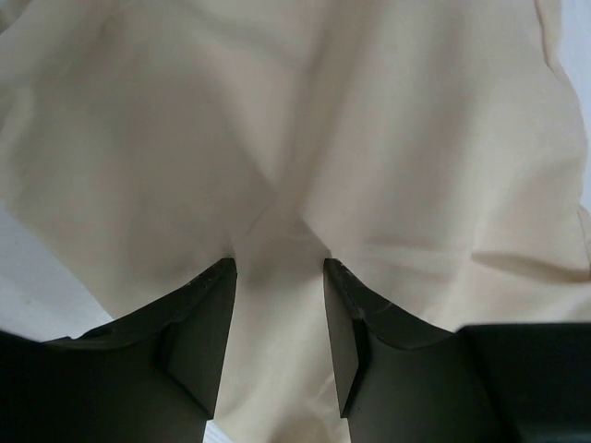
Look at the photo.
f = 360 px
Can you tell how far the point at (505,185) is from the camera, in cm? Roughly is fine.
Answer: Estimated at 16 cm.
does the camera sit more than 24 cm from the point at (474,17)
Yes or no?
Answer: no
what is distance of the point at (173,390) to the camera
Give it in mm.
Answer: 74 mm from the camera.
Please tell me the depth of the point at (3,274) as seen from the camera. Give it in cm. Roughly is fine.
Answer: Its depth is about 13 cm.
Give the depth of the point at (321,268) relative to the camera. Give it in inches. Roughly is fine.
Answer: I'd say 6 in.
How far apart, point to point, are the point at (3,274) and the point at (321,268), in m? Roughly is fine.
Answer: My estimate is 0.12 m.
